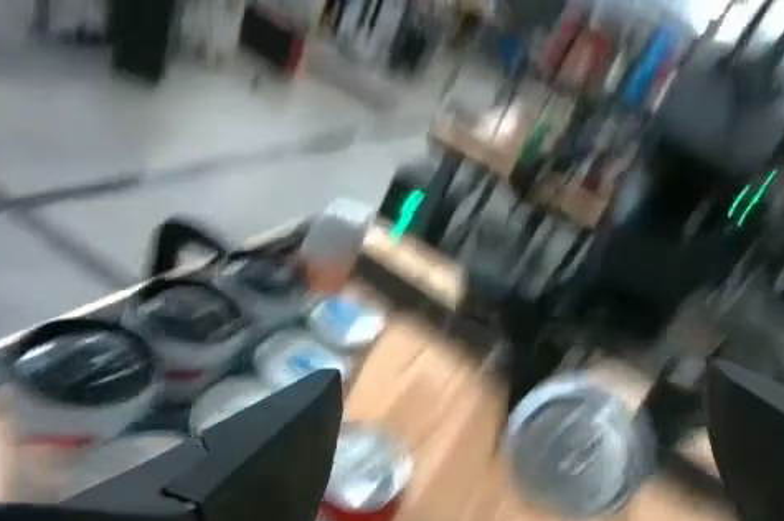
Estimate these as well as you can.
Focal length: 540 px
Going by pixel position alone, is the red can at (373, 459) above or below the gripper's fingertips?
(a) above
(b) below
b
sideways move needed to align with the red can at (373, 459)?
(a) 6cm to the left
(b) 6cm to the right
a
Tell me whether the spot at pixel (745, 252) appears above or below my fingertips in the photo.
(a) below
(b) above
b
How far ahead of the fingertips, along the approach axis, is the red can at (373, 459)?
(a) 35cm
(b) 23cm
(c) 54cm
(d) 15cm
d
